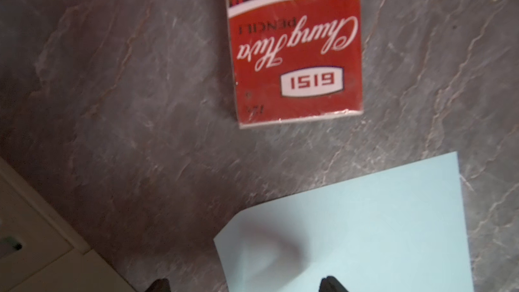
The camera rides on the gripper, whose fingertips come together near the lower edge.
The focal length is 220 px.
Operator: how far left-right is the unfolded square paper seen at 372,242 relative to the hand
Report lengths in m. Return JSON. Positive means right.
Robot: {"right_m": 0.062}
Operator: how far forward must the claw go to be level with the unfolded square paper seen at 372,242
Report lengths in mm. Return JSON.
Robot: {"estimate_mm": 16}
